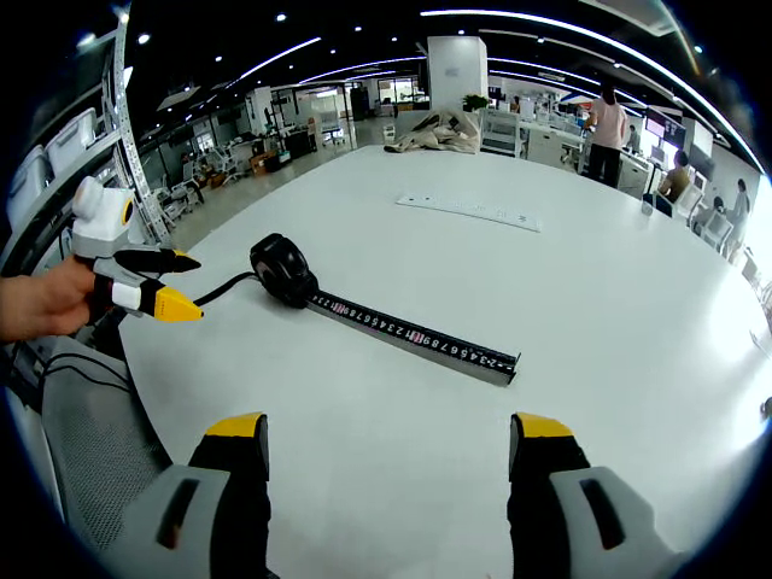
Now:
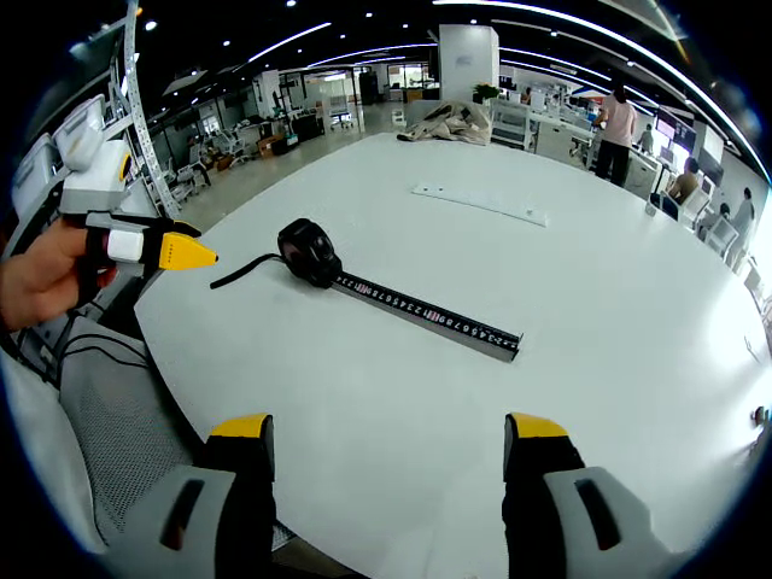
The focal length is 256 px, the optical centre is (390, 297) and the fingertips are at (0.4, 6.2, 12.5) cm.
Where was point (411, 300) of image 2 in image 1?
[392, 320]
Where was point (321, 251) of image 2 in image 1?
[293, 268]
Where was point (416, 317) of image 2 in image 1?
[398, 339]
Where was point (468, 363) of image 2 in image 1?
[460, 387]
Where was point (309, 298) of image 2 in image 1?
[285, 319]
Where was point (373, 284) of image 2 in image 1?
[350, 303]
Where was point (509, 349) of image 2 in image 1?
[505, 372]
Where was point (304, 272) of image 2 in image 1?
[277, 290]
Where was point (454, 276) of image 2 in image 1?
[440, 292]
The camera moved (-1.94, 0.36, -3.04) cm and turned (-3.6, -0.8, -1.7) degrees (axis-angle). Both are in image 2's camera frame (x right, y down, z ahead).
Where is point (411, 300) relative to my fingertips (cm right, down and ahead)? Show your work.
Match in image 1: (392, 320)
Lens distortion: small
Corrected for the turn = (392, 320) rotated by (3.6, 0.8, 1.7) degrees = (395, 304)
Shift in x = 395 − 411 = -16 px
Pixels from centre = 395 − 390 = 5 px
Depth = (focal length × move right − pixels from centre × move ahead) ÷ shift = (256 × (-1.94) − 5 × (-3.04)) ÷ (-16) = (-496.64 − (-15.2)) ÷ (-16) = -481.44 ÷ (-16) = 30.1 cm
Right of the camera = (x − centre x) × depth ÷ focal length = (411 − 390) × 30.1 ÷ 256 = 2.5 cm
Down from the camera = (y − centre y) × depth ÷ focal length = (300 − 297) × 30.1 ÷ 256 = 0.4 cm
From the fingertips = (right, down, depth) − fingertips = (2.5, 0.4, 30.1) − (0.4, 6.2, 12.5) = (2.1, -5.8, 17.6) cm
Between the fingers? no
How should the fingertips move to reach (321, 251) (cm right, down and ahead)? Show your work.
Match in image 1: (293, 268)
Lens distortion: too large to triangulate
Depth by eye ≈ 31.0 cm
Right of the camera ≈ -8.7 cm
Down from the camera ≈ -5.8 cm
From the fingertips = (right, down, depth) − fingertips = (-8.7, -5.8, 31.0) − (0.4, 6.2, 12.5) = (-9.1, -12.0, 18.5) cm
Between the fingers? no
